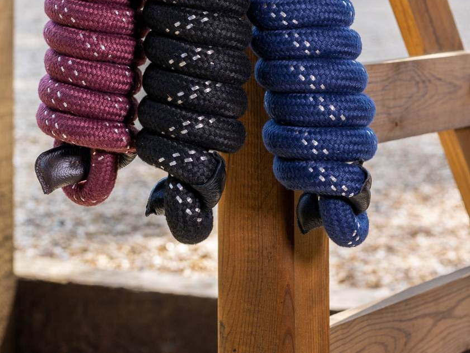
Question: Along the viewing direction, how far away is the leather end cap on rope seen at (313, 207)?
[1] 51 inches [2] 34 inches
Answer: 2

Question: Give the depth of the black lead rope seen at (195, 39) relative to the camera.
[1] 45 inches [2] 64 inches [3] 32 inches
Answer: 3

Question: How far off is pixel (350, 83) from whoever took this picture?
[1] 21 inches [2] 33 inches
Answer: 2

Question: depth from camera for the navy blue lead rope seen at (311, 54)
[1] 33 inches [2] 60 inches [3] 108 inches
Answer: 1

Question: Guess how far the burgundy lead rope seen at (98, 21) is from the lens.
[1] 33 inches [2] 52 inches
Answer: 1

